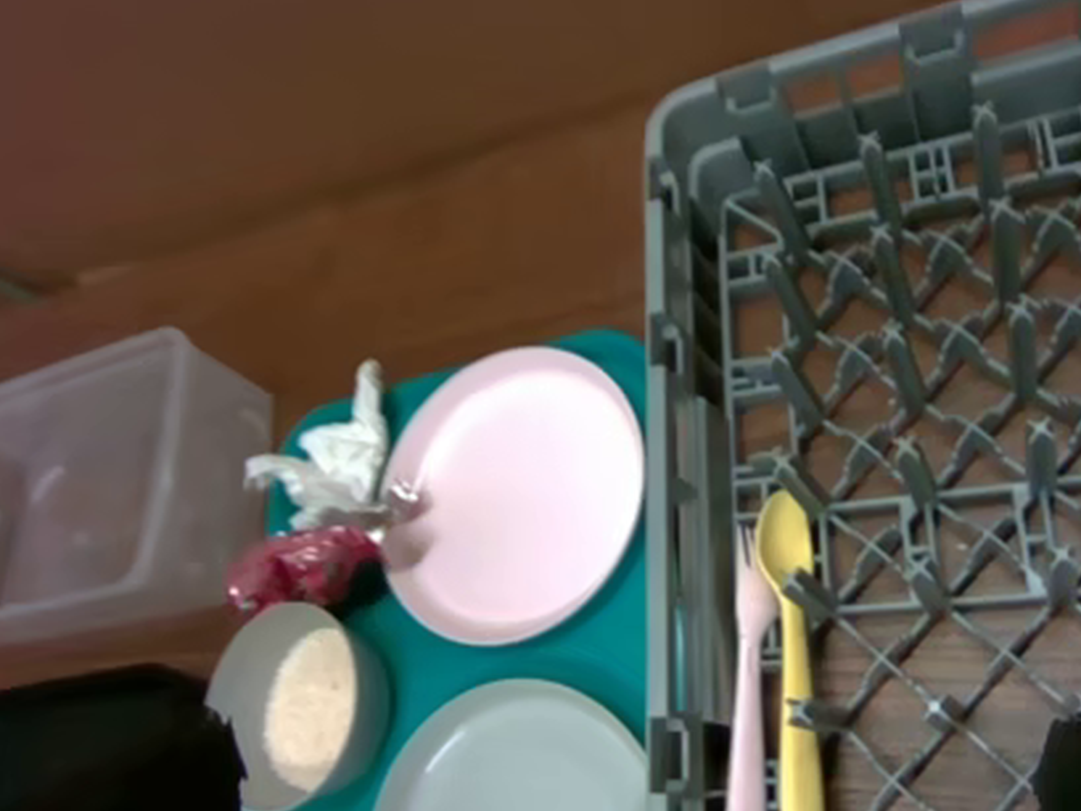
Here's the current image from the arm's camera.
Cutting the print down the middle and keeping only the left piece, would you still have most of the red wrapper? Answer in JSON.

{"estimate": "yes"}

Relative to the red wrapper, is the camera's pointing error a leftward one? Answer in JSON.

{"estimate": "no"}

